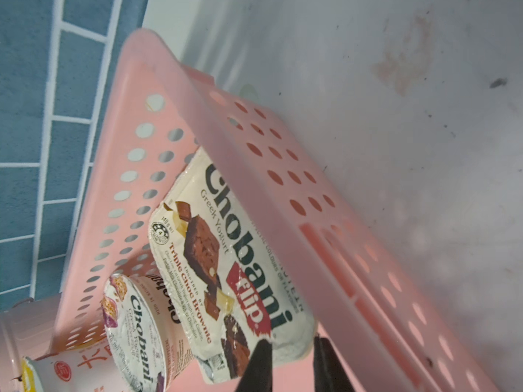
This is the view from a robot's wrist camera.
[request] Is the round Chobani cup near (152, 354) beyond where the jaws end up after a 81 millimeters advance along their pointing direction? (yes/no)
[reply] No
[request] is the round Chobani cup near (152, 354) more right than the gripper fingers
(yes/no)
[reply] No
[request] From the hand camera, give the round Chobani cup near (152, 354)'s vertical offset from the gripper centerline. Answer in mm.
[reply] down by 64
